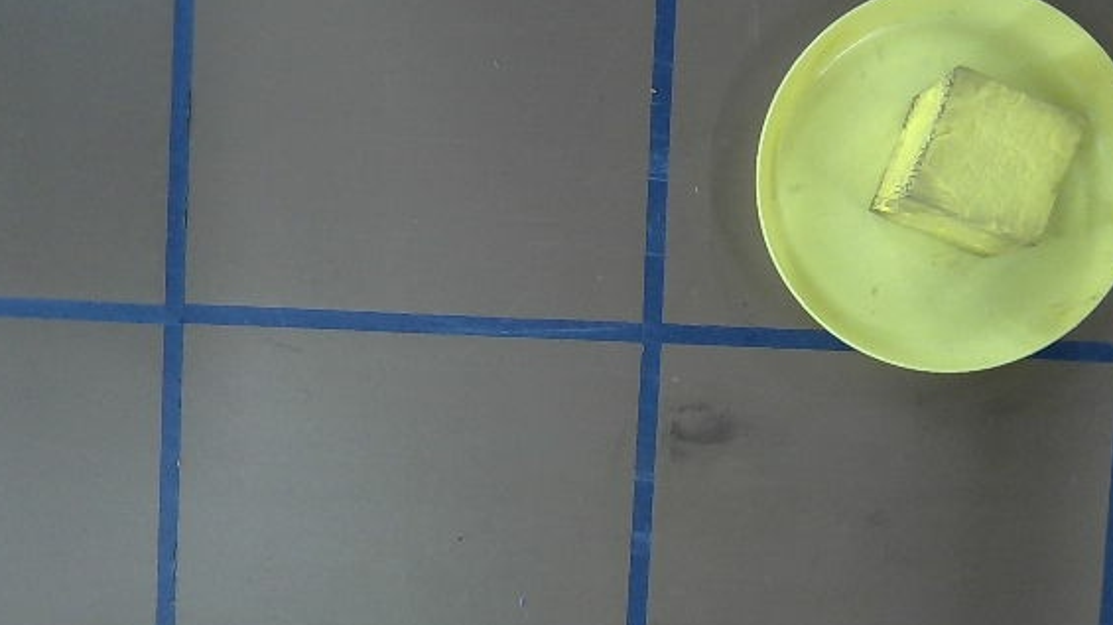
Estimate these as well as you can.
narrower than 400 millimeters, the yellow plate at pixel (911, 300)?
Yes.

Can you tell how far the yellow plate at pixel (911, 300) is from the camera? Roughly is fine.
Close to 45 centimeters.

